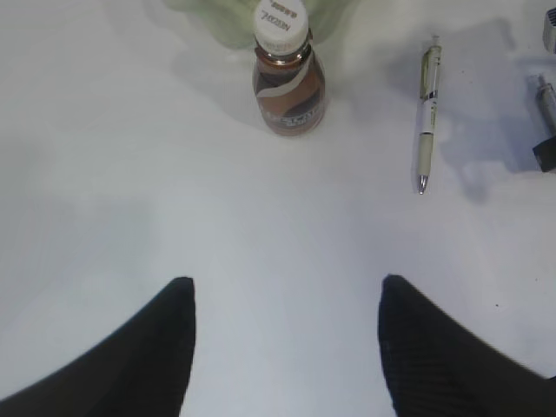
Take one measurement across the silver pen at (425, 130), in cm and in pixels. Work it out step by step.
Real size ≈ 15.2 cm
Endpoints: (421, 194), (433, 36)
Size in the image = √((433 - 421)² + (194 - 36)²) = 158 px
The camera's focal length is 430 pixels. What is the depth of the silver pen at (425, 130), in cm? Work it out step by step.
Distance from the camera = focal length · real size / size in the image = 430 · 15.2 / 158 = 41.4 cm
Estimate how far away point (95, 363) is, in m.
0.077
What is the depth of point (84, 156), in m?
0.414
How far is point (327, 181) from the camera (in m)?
0.394
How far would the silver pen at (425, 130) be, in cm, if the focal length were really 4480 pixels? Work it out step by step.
Distance from the camera = focal length · real size / size in the image = 4480 · 15.2 / 158 = 431.0 cm
